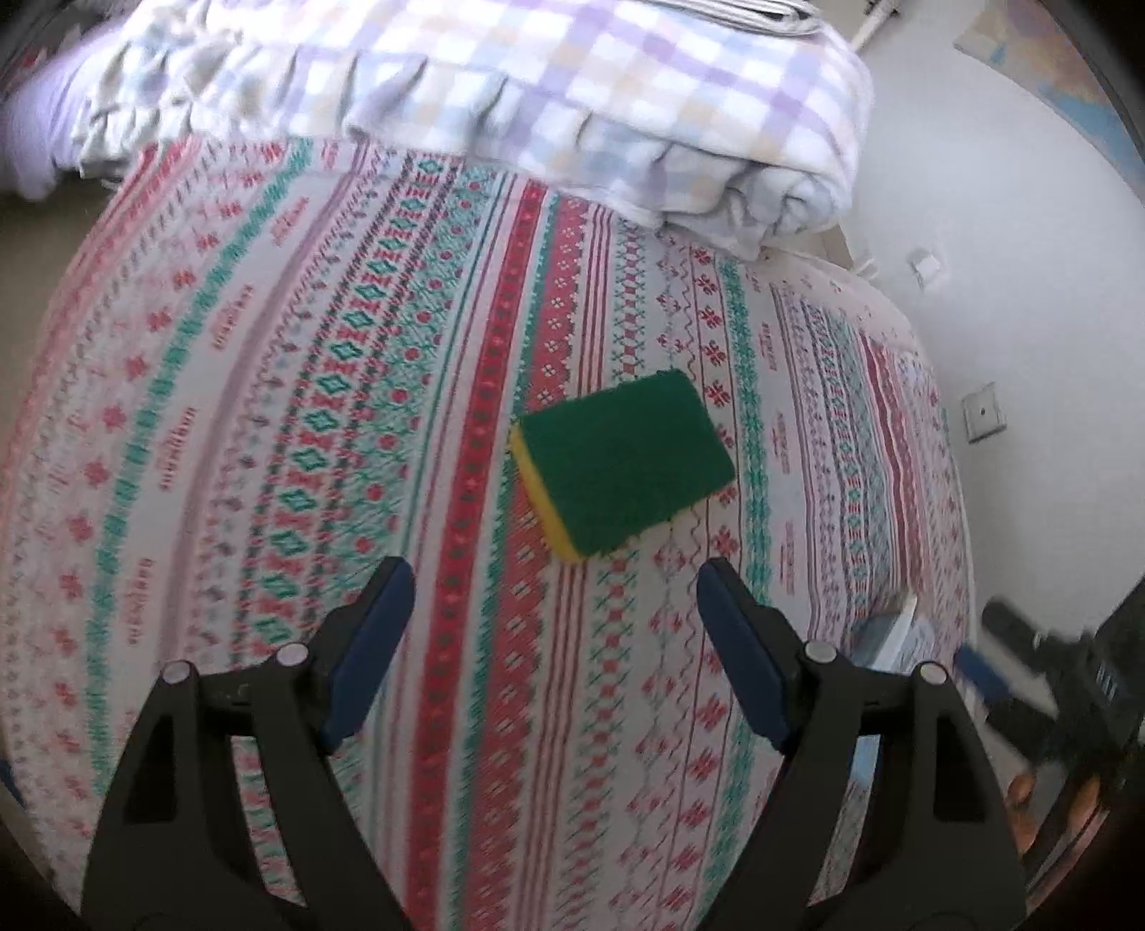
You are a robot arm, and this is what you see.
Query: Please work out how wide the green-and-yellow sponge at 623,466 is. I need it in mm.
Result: My estimate is 57 millimetres.
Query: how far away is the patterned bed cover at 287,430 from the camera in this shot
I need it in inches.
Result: 6.3 inches.
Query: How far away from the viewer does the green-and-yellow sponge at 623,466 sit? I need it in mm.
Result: Estimated at 166 millimetres.
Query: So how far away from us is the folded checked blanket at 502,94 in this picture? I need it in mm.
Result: 170 millimetres, roughly.
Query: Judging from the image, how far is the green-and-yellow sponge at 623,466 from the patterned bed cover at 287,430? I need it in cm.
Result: Around 13.9 centimetres.
